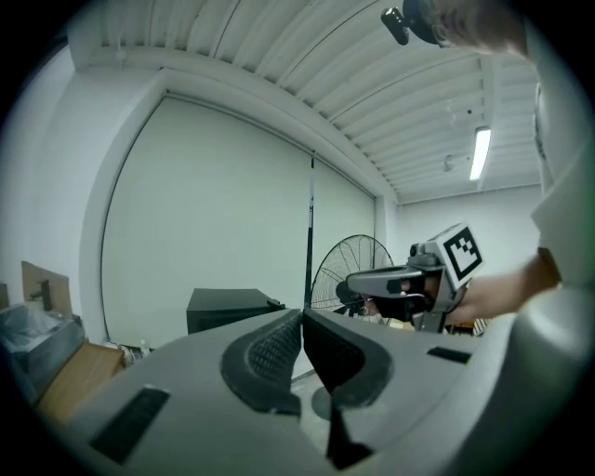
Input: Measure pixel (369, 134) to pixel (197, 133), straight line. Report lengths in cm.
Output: The real-world distance between pixel (369, 134) and pixel (197, 133) is approximately 200.2 centimeters.
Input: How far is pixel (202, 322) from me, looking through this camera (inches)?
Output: The range from the camera to pixel (202, 322) is 15.7 inches.
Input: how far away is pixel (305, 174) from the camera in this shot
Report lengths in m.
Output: In this image, the depth of pixel (305, 174) is roughly 1.566 meters.
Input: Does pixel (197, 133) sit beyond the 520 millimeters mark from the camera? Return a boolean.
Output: True
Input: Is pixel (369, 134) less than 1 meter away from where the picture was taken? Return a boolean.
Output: False
